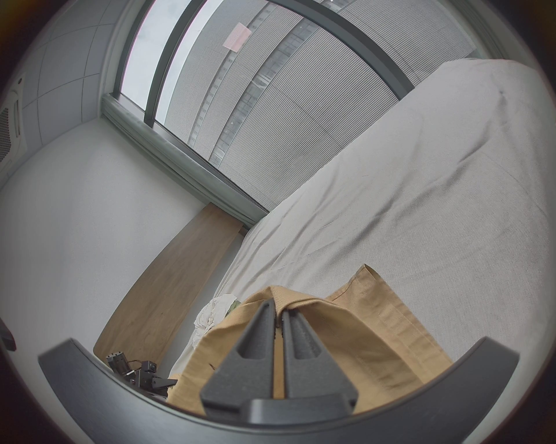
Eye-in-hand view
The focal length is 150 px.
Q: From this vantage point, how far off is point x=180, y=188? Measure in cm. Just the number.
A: 122.7
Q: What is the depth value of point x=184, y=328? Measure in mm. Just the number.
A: 706
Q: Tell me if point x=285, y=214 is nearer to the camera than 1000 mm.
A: yes
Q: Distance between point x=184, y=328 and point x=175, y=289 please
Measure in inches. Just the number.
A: 9.9
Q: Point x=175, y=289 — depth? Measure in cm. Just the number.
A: 79.9
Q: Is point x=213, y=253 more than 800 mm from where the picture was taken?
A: yes
